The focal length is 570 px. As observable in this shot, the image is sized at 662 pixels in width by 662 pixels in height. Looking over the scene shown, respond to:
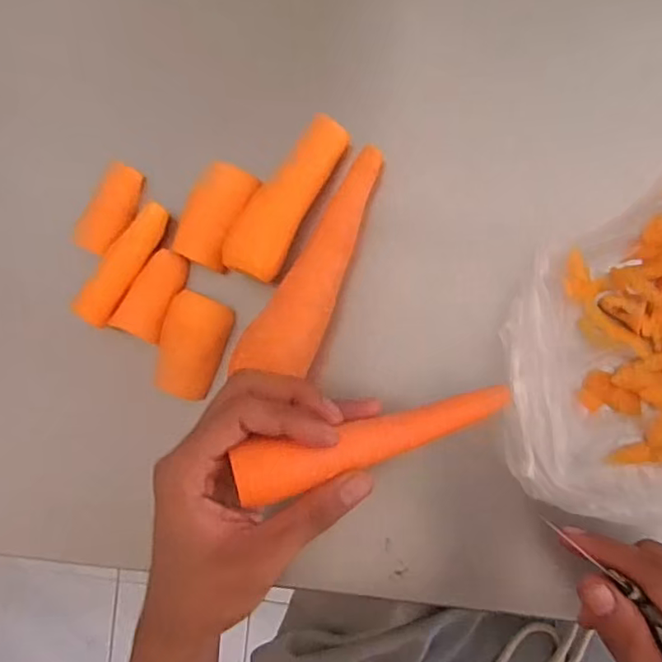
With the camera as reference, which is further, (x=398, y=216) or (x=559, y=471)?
(x=398, y=216)

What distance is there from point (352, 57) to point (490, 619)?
897 millimetres

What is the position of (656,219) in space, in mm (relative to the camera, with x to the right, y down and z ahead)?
(205, -69, 350)

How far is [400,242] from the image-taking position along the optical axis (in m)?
1.06

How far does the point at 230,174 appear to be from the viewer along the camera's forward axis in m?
0.39

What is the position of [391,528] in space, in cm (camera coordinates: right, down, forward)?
(7.9, 25.9, 71.7)

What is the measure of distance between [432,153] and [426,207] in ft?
0.29

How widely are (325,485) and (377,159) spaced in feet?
0.71

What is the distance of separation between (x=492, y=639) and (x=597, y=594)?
0.20 meters

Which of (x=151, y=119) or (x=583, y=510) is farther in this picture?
(x=151, y=119)

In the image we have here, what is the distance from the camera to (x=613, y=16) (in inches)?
31.97

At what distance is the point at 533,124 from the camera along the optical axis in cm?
92.9

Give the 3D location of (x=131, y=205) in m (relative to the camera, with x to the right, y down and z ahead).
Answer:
(-0.132, -0.081, 0.423)

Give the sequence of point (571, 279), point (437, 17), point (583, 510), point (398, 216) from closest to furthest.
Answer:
point (583, 510) → point (571, 279) → point (437, 17) → point (398, 216)

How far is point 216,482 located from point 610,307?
0.837ft

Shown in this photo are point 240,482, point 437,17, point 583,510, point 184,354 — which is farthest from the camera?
point 437,17

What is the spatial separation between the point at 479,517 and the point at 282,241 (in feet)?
1.59

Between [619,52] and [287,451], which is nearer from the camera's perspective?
[287,451]

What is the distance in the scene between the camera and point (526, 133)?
0.94 meters

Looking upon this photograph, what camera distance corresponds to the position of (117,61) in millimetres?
921

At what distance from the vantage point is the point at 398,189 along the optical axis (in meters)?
1.05

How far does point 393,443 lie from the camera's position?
28.4cm

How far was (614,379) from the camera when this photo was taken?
34.4cm
